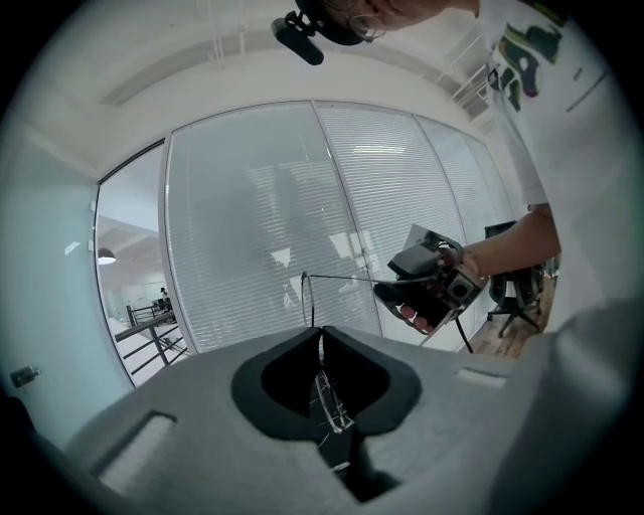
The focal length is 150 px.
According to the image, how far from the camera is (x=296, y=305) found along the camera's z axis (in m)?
0.74

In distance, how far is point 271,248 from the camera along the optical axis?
0.73 metres

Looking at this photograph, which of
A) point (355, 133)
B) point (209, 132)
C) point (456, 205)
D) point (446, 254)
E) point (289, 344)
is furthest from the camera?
point (456, 205)

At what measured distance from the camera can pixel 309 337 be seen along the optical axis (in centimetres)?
8.8

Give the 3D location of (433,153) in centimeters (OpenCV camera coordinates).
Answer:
(101.3, -92.1, 104.6)

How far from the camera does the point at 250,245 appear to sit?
27.99 inches

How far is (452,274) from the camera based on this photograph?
178 millimetres

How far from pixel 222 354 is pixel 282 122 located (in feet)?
3.77

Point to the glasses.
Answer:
(329, 393)

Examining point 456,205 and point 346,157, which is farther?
point 456,205

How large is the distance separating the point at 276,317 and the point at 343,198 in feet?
2.40

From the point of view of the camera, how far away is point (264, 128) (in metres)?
0.74

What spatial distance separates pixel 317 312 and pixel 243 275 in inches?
16.57

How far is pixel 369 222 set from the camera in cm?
84.7

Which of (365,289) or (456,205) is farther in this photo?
(456,205)

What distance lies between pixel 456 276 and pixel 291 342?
0.23 metres

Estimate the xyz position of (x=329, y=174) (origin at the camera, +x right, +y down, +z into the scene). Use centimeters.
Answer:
(4.5, -46.0, 81.3)

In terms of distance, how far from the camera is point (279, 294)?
0.73 metres
